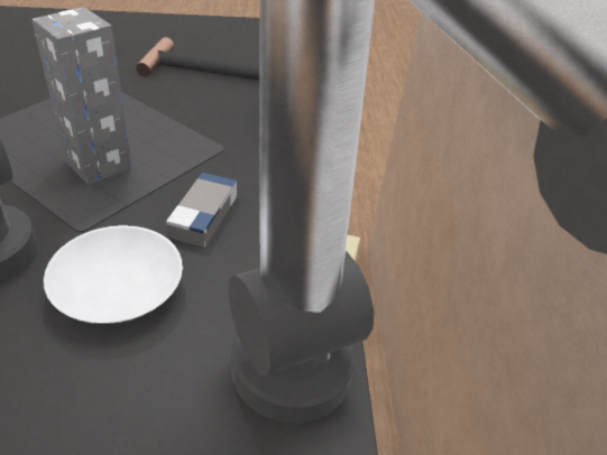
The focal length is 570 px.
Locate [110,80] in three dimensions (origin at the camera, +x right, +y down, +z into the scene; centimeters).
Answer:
(-23.6, -18.0, 68.3)

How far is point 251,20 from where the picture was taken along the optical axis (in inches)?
47.36

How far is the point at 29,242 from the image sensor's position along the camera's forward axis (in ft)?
2.031

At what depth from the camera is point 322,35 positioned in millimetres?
320

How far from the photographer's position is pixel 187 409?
0.511m

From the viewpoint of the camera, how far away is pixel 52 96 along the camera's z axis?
0.704 metres

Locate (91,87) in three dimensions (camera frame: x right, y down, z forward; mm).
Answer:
(-255, -168, 670)

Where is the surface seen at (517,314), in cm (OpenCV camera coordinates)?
(26.2, 10.8, 72.1)

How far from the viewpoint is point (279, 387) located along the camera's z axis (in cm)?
49.9

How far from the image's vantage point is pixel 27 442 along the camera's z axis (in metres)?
0.472

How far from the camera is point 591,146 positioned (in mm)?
278

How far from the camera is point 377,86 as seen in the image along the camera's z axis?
2.471m
